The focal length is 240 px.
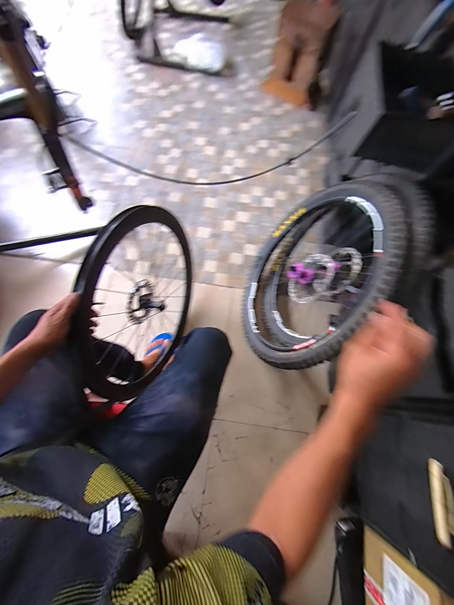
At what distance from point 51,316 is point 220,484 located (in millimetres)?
859

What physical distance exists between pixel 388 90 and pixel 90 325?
118.3 cm

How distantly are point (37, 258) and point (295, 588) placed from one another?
1.735 meters

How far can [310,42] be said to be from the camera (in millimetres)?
1356

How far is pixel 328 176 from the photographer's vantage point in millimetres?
1407

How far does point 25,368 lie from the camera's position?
463mm

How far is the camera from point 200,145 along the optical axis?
147.2 cm

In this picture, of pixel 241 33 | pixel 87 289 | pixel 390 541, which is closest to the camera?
pixel 87 289

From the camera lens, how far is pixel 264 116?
1.624m

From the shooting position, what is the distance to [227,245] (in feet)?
4.157

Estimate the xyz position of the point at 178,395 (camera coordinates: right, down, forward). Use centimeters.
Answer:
(-10.3, 20.0, 51.8)

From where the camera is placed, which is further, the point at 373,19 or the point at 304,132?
the point at 304,132

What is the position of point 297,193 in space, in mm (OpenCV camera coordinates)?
(409, -628, 1395)

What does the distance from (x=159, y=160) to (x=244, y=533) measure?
1.637 meters

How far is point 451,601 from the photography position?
497 mm

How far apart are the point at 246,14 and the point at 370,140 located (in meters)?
2.110

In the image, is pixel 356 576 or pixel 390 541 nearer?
pixel 390 541

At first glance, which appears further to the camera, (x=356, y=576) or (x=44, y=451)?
(x=356, y=576)

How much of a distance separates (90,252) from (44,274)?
899 mm

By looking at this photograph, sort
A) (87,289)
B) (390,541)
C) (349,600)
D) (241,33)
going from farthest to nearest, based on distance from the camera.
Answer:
(241,33) > (349,600) > (390,541) > (87,289)

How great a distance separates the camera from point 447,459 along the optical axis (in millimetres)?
511

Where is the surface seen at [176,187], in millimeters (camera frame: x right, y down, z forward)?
(-278, -640, 1337)

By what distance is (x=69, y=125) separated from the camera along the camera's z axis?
4.631ft
